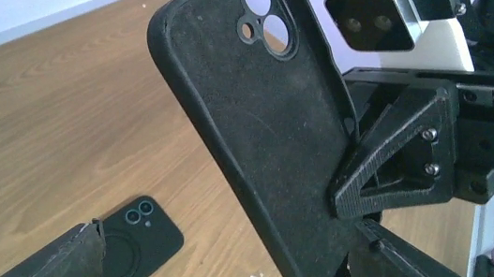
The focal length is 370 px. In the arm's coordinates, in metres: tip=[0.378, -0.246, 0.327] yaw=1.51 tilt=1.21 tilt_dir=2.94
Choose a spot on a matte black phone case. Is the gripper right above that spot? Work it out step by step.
Matte black phone case: at (268, 112)
Where the gripper would land: below the picture
Gap right in the picture ≈ 0.020 m
Gap up in the picture ≈ 0.059 m
Picture right, in the arm's axes = (cos(yaw), sin(yaw)) = (cos(1.51), sin(1.51)) = (0.061, 0.998)
Picture up, in the arm's axes = (-sin(yaw), cos(yaw)) = (-0.998, 0.061)
Move = gap right × picture right + gap up × picture up = 0.020 × (0.061, 0.998) + 0.059 × (-0.998, 0.061) = (-0.058, 0.024) m
Goal = tip + move = (0.378, -0.246) + (-0.058, 0.024) = (0.320, -0.222) m
Distance to move = √((-0.058)² + 0.024²) = 0.063 m
Lined up (within 0.02 m)? 0.063 ≥ 0.02, so no
